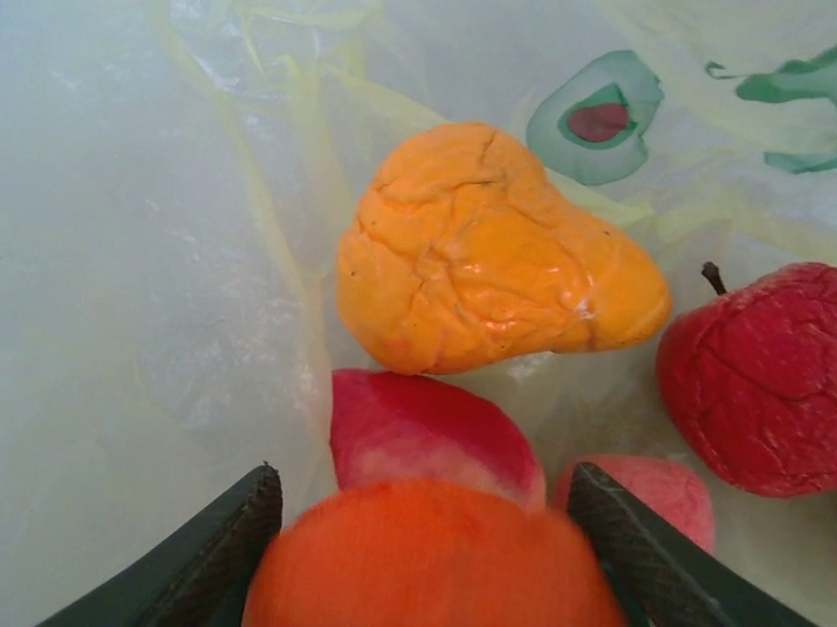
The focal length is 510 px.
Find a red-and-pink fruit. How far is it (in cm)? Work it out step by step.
Pixel: (425, 438)
Endpoints: (331, 427), (531, 448)
Size in pixels = sqrt((531 - 331)**2 + (448 - 427)**2) = 201 px
Physical size ~ 4.9 cm
Distance = focal length * physical size / size in pixels = 510 * 4.9 / 201 = 12.4 cm
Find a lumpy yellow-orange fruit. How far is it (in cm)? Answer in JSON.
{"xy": [484, 250], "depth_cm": 11.2}
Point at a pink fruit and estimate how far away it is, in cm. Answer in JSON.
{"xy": [654, 490], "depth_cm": 12.7}
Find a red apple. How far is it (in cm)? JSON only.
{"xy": [759, 379], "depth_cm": 13.1}
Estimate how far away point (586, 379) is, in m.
0.182
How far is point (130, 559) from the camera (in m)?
0.157
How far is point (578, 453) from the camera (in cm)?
16.9
